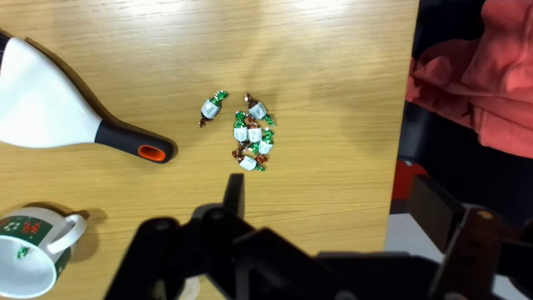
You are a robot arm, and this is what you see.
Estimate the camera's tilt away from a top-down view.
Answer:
around 26°
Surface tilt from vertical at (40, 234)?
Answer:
around 0°
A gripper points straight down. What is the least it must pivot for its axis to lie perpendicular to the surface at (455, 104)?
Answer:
around 80°
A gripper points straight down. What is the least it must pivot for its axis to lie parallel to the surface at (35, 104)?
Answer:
around 85°
